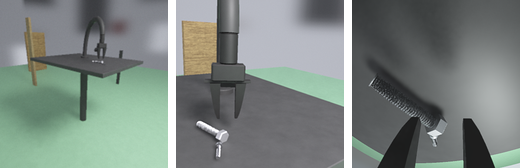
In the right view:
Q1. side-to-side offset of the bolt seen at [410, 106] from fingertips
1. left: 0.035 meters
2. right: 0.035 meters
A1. 1. left: 0.035 meters

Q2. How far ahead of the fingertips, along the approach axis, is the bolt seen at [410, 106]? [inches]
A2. 0.8 inches

